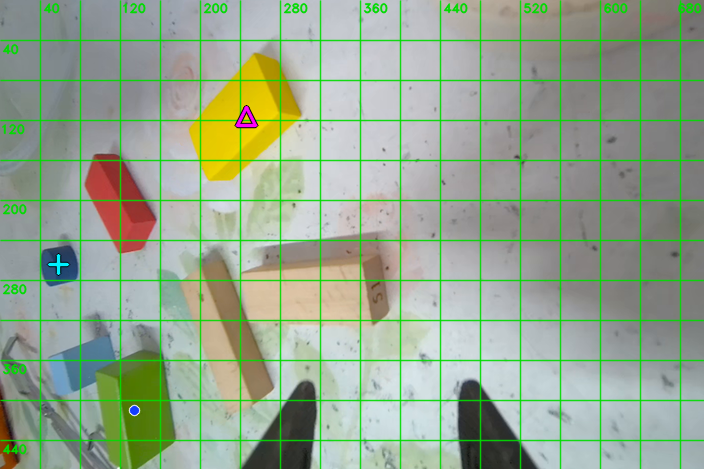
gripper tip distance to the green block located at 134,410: 8.8 inches
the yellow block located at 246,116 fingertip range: 5.0 inches
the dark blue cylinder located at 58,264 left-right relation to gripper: Left
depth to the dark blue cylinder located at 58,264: 11.2 inches
